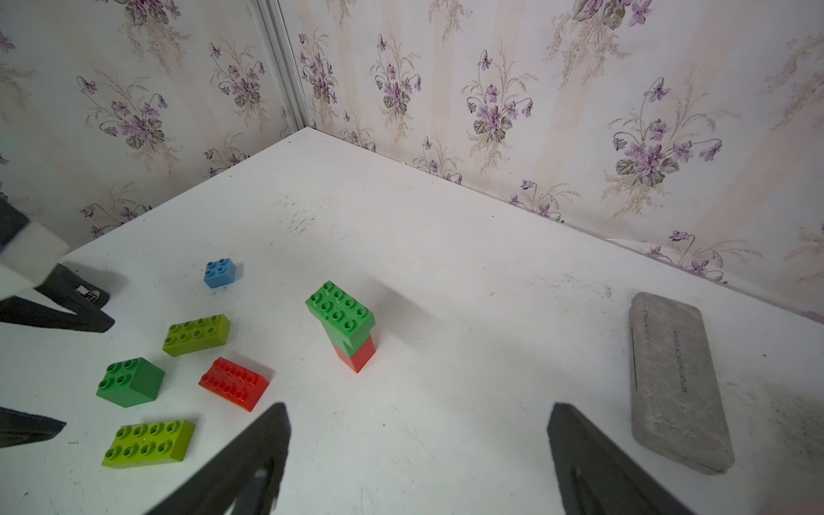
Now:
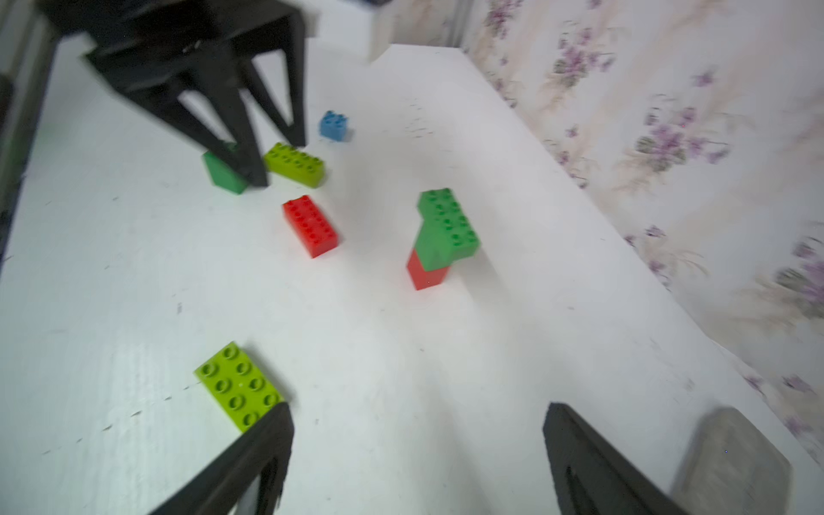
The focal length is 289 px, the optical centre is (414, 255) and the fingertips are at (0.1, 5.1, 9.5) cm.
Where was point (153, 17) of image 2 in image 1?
out of view
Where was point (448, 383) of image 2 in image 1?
[419, 437]
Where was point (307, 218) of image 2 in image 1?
[227, 380]
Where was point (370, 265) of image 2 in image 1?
[307, 378]
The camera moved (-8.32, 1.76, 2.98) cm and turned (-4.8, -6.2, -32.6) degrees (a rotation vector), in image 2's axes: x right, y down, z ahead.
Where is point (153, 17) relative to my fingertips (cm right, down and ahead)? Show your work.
Same point in image 1: out of view, so can't triangulate
Depth by eye ≈ 13.4 cm
Right of the camera ≈ -12.2 cm
Down from the camera ≈ -10.3 cm
Offset = (right, down, depth) - fingertips = (-12.2, -10.3, 13.4) - (0.1, 5.1, 9.5) = (-12.3, -15.4, 3.9) cm
Is that point where the fingertips would close? no
